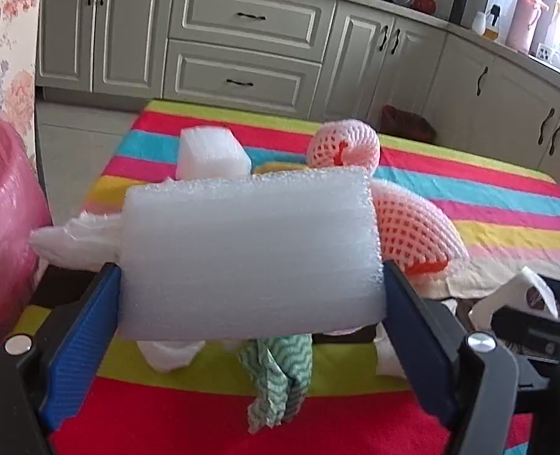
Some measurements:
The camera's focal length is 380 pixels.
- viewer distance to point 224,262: 11.1 cm
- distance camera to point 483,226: 44.5 cm
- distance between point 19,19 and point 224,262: 59.7 cm
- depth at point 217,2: 145.2 cm
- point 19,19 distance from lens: 42.4 cm
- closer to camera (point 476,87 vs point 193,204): point 193,204
